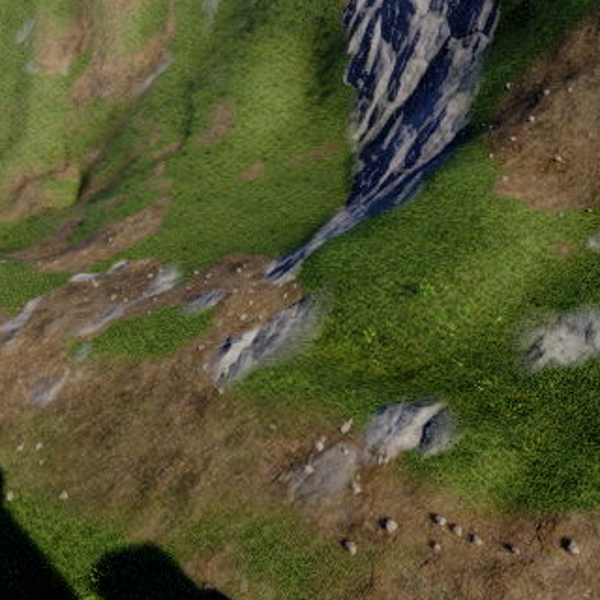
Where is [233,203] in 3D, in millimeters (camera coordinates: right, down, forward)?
(-3862, -5576, 33324)

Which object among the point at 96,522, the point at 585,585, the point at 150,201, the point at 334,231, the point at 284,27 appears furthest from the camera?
the point at 284,27

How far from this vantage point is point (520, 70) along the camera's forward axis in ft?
85.3

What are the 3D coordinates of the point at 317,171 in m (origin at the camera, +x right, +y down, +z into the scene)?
(0.90, -7.37, 33.45)

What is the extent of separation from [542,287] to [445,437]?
6096mm

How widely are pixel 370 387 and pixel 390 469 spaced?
319 cm

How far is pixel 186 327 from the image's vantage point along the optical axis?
23.8m

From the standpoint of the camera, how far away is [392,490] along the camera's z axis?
54.1 ft

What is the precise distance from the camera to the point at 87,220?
37.3 metres

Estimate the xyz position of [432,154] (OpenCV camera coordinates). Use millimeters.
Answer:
(5902, -6745, 27449)

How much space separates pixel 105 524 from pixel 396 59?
2790 cm

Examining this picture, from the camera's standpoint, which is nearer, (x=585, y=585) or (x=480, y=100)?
(x=585, y=585)

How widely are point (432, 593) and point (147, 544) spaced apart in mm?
7762

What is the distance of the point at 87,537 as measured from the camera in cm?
1843

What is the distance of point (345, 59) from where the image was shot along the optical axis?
36.8 meters

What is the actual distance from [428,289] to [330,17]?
85.0 feet

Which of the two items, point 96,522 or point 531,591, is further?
point 96,522

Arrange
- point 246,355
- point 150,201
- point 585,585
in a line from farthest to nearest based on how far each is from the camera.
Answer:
1. point 150,201
2. point 246,355
3. point 585,585

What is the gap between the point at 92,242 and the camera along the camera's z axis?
110ft

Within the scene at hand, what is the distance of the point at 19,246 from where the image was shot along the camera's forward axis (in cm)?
3808

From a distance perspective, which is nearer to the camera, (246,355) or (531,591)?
(531,591)

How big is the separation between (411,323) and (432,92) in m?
15.4

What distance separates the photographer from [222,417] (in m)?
20.0
